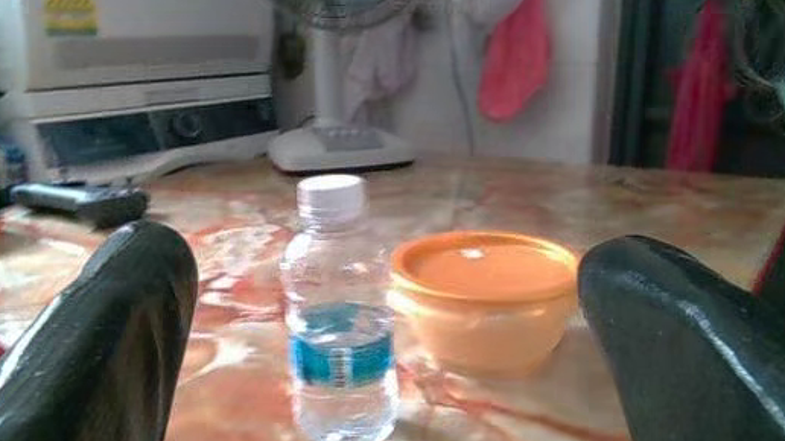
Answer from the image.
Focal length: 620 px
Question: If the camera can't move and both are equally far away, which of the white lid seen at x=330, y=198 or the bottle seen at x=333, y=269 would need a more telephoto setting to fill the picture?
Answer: the white lid

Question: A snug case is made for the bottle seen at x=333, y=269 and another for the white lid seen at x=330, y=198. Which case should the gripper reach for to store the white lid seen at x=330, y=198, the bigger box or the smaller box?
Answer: the smaller box

